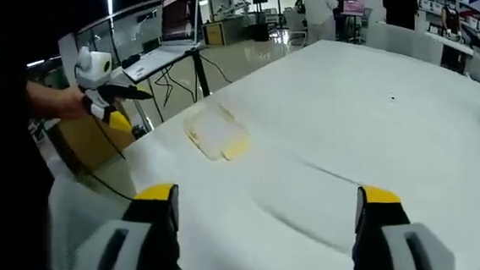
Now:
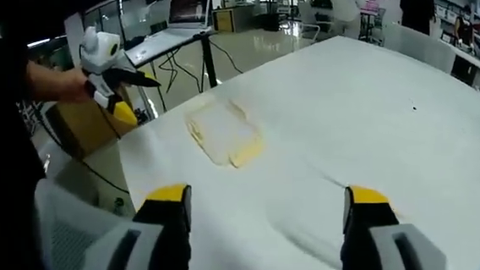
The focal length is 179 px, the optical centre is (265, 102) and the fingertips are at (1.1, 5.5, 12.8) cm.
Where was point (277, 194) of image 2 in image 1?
[265, 181]
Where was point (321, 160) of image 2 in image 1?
[307, 151]
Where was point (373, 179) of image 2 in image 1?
[362, 167]
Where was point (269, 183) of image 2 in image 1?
[257, 172]
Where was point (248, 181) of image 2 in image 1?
[238, 172]
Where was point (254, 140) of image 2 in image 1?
[243, 138]
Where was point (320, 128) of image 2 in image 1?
[304, 124]
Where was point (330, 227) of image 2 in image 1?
[318, 208]
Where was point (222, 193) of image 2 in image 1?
[216, 183]
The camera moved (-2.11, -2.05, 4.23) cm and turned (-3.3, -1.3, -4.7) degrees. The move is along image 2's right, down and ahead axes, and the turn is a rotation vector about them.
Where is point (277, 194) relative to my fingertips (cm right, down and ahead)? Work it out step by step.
Match in image 1: (265, 181)
Lens distortion: too large to triangulate
Estimated depth ~ 22.9 cm
Right of the camera ~ 1.8 cm
Down from the camera ~ 13.1 cm
Offset = (right, down, depth) - fingertips = (1.8, 13.1, 22.9) - (1.1, 5.5, 12.8) = (0.7, 7.6, 10.1) cm
Would closing now pinch that exact spot? no
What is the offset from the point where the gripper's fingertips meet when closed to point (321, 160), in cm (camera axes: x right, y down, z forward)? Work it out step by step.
Match in image 1: (307, 151)
Lens distortion: too large to triangulate
Estimated depth ~ 27.2 cm
Right of the camera ~ 9.3 cm
Down from the camera ~ 9.6 cm
Offset = (right, down, depth) - fingertips = (9.3, 9.6, 27.2) - (1.1, 5.5, 12.8) = (8.2, 4.1, 14.4) cm
Would closing now pinch that exact spot? no
